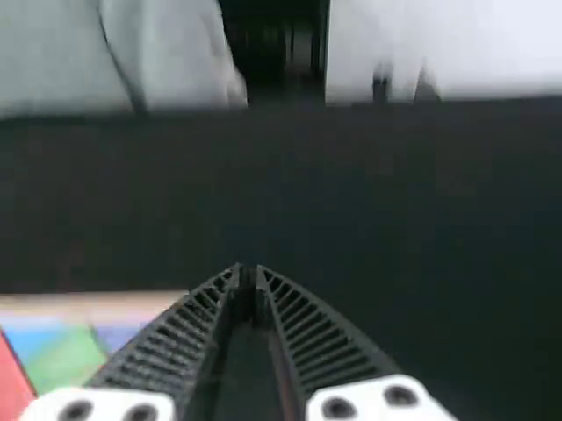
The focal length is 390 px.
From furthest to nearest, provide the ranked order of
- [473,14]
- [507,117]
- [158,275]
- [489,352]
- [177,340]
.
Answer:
[473,14] > [507,117] > [158,275] > [489,352] > [177,340]

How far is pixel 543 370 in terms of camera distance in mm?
196

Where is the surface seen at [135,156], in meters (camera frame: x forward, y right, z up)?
(0.343, -0.134, 0.047)

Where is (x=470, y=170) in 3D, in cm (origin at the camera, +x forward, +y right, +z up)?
(31.2, 14.1, 3.2)

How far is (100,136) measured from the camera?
1.204 ft

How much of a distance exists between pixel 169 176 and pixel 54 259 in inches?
4.00

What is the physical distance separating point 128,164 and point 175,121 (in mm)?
72

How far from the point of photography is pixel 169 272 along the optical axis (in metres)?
0.25

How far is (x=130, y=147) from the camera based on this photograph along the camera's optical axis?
352 millimetres

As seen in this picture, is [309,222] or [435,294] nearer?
[435,294]

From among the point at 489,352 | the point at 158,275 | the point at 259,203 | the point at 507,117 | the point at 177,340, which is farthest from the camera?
the point at 507,117

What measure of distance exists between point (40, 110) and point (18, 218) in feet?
0.54

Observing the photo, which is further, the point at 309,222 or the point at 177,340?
the point at 309,222

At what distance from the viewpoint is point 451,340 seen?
20.9 centimetres

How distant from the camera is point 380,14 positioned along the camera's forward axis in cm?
82.3

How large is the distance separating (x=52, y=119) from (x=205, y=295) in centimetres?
36.9

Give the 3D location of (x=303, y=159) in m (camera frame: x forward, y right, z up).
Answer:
(0.332, 0.011, 0.043)

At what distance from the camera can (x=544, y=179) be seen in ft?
0.99

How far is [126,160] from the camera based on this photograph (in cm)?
33.9

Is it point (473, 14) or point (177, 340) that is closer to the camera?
point (177, 340)

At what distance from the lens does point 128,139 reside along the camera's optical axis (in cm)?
36.2

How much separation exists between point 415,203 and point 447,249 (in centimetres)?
4.6

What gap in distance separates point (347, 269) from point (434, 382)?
0.257 ft
